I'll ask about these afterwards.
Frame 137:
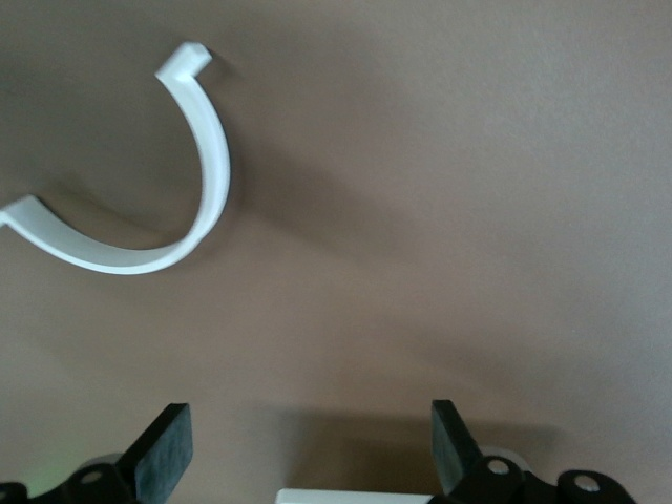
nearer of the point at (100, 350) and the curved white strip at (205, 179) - the curved white strip at (205, 179)
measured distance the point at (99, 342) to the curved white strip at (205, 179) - 198 millimetres
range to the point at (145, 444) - 120 millimetres
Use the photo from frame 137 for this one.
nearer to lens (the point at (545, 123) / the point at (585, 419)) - the point at (545, 123)
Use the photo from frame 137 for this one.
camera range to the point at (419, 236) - 282 millimetres
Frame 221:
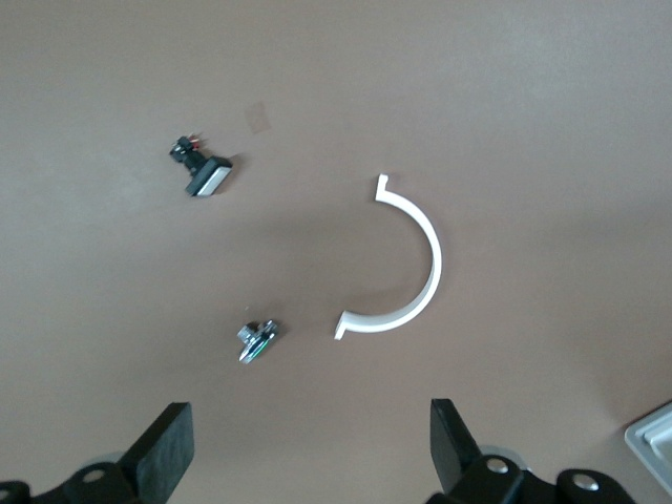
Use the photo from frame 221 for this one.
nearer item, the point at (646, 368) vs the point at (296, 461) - the point at (646, 368)
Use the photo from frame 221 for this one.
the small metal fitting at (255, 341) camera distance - 496 millimetres
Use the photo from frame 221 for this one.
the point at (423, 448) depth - 525 millimetres
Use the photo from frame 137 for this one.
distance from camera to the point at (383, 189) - 269 millimetres
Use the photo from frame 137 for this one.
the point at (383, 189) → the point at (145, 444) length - 200 millimetres
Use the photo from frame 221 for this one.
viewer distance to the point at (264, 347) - 507 millimetres
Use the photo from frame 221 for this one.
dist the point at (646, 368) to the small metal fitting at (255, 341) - 455 millimetres
